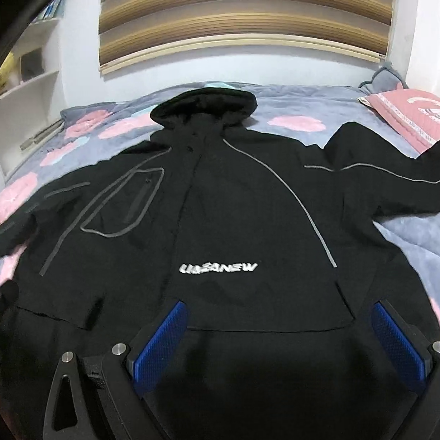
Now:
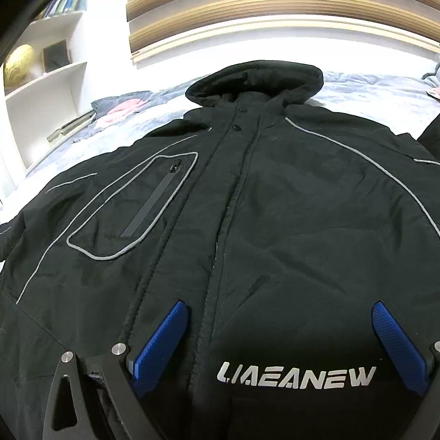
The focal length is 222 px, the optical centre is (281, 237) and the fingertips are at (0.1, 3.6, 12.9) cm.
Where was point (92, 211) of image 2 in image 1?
[95, 209]
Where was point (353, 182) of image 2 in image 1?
[264, 191]
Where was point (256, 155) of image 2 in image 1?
[201, 171]
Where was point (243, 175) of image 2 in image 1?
[193, 185]
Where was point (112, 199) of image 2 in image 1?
[108, 201]
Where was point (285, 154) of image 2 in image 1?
[221, 170]
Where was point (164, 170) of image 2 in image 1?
[142, 181]
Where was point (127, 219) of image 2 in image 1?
[123, 212]
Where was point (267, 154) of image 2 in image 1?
[209, 170]
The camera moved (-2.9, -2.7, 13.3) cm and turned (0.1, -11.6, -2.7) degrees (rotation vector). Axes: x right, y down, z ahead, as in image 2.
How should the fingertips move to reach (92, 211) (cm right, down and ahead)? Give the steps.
Same point in image 1: (95, 209)
Lens distortion: too large to triangulate
Depth by eye ≈ 17.7 cm
Right of the camera ≈ -20.9 cm
Down from the camera ≈ -2.9 cm
Offset = (right, down, depth) − fingertips = (-20.9, -2.9, 17.7) − (0.1, 3.6, 12.9) = (-21.0, -6.5, 4.8) cm
If I closed now, would that point be between the fingertips? no
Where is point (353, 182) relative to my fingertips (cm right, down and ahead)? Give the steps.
Same point in image 1: (264, 191)
Lens distortion: too large to triangulate
Depth by eye ≈ 17.5 cm
Right of the camera ≈ 6.0 cm
Down from the camera ≈ -4.6 cm
Offset = (right, down, depth) − fingertips = (6.0, -4.6, 17.5) − (0.1, 3.6, 12.9) = (5.9, -8.2, 4.6) cm
If I closed now, would that point be between the fingertips? no
